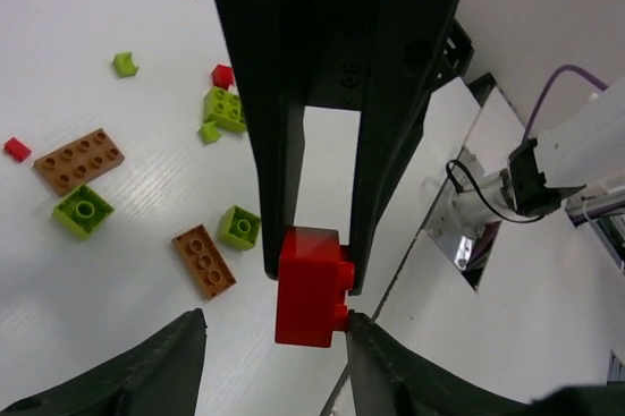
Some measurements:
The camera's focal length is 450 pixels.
farther from viewpoint the large red lego seen at 315,268 vs the square yellow-green brick seen at 222,109: the square yellow-green brick
gripper opening for the large red lego seen at 315,268: 2.3 cm
length of the large red lego seen at 315,268: 4.1 cm
